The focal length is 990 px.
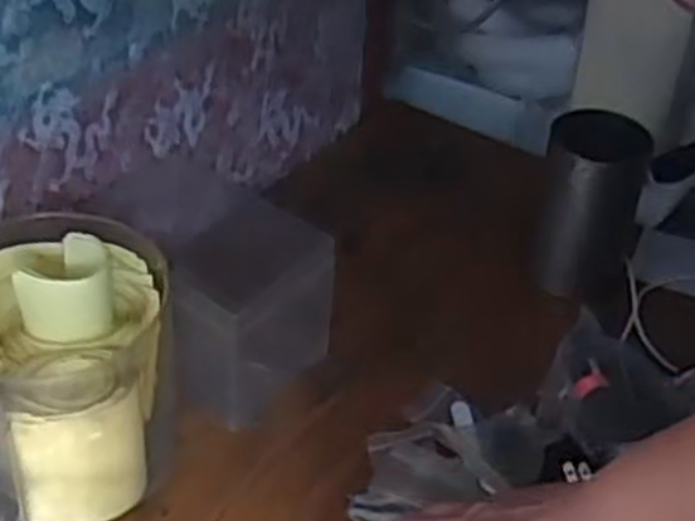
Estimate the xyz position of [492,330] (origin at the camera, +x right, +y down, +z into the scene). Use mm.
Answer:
(97, 47, 666)

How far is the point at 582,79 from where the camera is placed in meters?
0.79

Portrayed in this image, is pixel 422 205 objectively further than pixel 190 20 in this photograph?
Yes

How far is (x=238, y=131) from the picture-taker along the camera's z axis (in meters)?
0.71

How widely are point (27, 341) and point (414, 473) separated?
0.721 ft

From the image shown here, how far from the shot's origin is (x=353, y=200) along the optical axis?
0.74 metres

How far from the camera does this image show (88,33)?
55.7 centimetres

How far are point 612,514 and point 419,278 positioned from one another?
1.031 ft

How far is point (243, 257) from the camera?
27.91 inches

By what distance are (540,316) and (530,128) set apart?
0.735 ft

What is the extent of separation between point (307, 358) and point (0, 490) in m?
0.22

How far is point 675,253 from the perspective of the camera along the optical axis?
2.351 ft

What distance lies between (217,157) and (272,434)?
0.21m

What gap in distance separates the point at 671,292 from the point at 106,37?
1.354 ft

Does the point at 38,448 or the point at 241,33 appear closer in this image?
the point at 38,448

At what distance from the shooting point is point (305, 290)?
574 millimetres

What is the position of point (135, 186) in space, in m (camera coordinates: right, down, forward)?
(-0.138, -0.048, 0.637)

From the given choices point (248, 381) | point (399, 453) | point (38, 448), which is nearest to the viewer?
point (38, 448)

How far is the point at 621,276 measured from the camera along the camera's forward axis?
0.69m

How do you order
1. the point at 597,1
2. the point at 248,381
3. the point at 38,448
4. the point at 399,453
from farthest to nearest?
the point at 597,1 → the point at 248,381 → the point at 399,453 → the point at 38,448

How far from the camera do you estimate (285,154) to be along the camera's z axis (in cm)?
77.5

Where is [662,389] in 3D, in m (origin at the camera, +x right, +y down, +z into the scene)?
(0.176, 0.072, 0.561)
